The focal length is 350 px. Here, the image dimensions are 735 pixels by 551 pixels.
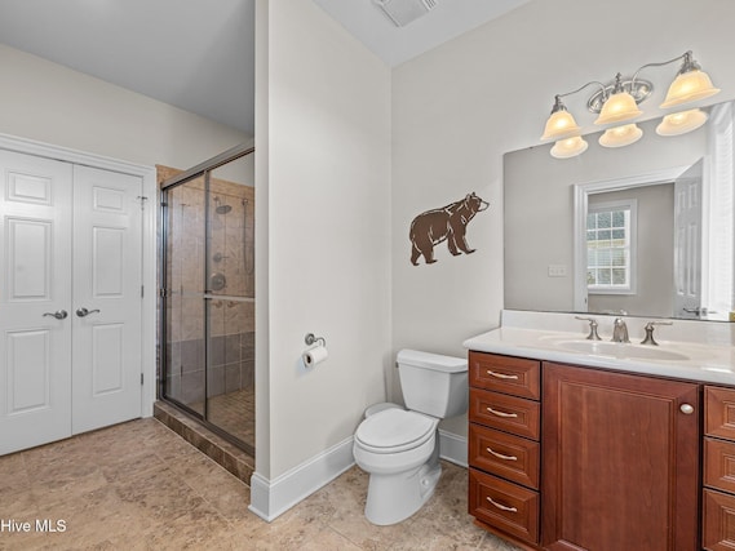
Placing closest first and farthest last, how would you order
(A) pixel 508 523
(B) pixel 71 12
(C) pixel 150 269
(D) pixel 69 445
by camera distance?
(A) pixel 508 523 → (B) pixel 71 12 → (D) pixel 69 445 → (C) pixel 150 269

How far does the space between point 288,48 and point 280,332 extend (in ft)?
5.02

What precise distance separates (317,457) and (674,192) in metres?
2.29

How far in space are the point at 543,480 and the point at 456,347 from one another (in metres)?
0.92

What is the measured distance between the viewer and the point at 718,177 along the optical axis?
1536mm

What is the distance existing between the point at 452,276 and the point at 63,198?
9.43 feet

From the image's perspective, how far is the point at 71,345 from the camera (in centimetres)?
255

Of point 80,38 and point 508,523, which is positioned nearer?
point 508,523

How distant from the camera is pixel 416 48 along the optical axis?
238cm

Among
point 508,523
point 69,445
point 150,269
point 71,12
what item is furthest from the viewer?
point 150,269

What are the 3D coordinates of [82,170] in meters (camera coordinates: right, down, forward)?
(-2.18, -0.80, 2.59)

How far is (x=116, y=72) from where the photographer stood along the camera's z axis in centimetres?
260

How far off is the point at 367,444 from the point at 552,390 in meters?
0.88

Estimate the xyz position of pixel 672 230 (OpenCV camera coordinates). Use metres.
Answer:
(1.43, -0.21, 1.65)

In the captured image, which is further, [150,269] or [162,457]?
[150,269]

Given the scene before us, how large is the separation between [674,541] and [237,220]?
8.53 feet

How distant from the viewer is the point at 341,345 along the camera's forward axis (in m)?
2.20

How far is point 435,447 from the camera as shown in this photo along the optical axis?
2.09 metres

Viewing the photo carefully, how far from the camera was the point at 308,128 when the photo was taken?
1.97 metres

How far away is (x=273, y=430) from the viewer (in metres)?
1.78

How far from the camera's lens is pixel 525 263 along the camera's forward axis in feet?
6.63

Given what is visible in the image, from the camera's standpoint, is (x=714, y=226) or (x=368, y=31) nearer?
(x=714, y=226)

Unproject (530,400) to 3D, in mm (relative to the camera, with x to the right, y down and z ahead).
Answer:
(684, 528, 1465)
